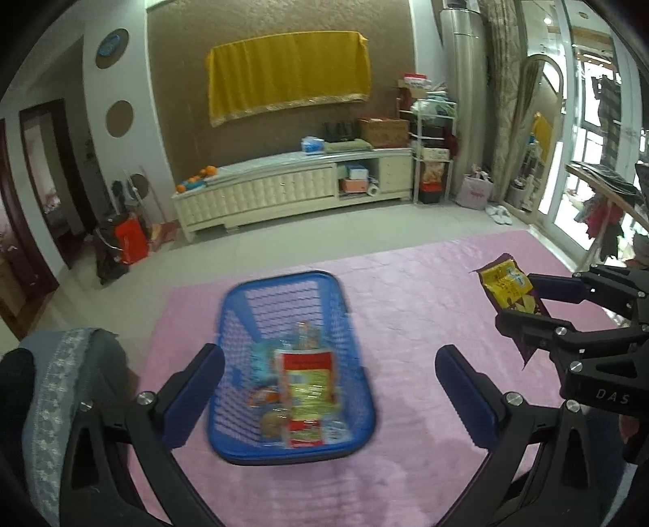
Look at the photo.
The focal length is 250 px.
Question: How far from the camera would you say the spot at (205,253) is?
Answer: 1474 mm or so.

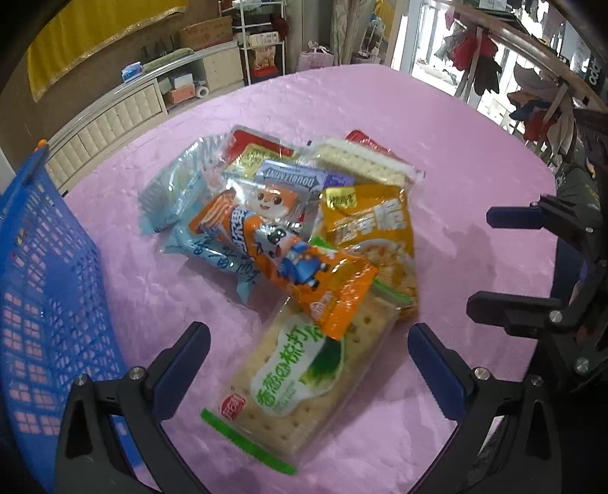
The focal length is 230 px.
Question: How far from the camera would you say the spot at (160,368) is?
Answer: 65 mm or so.

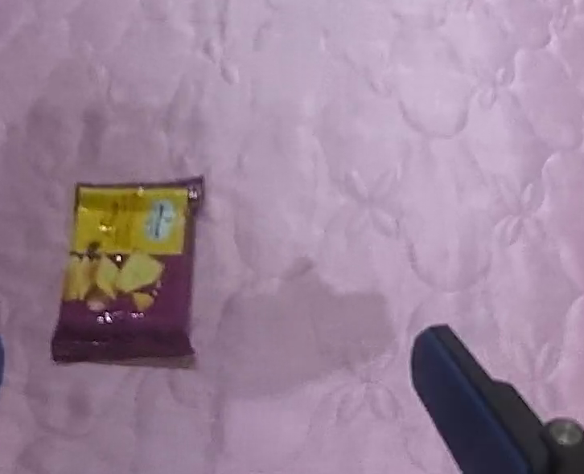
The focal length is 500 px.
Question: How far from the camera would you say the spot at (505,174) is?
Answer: 212 mm or so.

